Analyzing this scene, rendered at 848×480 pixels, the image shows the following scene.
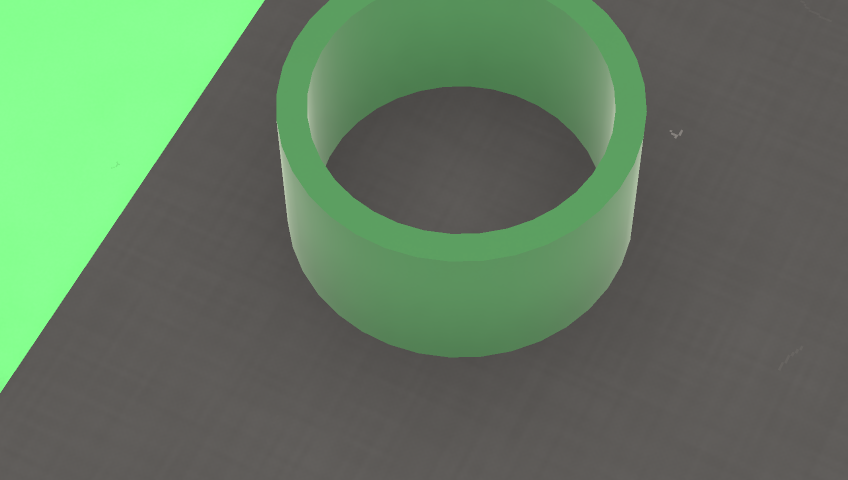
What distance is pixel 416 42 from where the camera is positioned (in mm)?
622

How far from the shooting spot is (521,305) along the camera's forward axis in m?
0.58

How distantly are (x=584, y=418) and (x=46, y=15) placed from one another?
19.3 cm

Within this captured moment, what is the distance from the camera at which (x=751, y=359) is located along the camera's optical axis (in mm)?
598

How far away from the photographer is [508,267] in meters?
0.56

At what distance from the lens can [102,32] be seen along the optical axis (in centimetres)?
65.4

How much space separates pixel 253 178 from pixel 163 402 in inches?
2.74

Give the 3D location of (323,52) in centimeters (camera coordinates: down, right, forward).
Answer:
(-4.7, -2.5, 59.1)

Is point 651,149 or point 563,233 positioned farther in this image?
point 651,149

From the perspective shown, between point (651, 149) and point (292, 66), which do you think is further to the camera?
point (651, 149)

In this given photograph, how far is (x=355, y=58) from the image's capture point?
24.08 inches

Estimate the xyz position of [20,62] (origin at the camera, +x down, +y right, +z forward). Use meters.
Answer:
(-0.049, -0.111, 0.649)

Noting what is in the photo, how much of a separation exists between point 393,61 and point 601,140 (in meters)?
0.06

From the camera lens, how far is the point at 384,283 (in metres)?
0.57

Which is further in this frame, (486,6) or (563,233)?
(486,6)

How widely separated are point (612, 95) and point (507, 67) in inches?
2.00

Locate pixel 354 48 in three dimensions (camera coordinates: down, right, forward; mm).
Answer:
(-49, -18, 608)

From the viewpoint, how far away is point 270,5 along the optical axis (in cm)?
65.7

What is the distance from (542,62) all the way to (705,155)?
51 mm

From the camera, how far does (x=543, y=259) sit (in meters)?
0.57

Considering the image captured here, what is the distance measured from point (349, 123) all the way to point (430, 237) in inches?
3.15
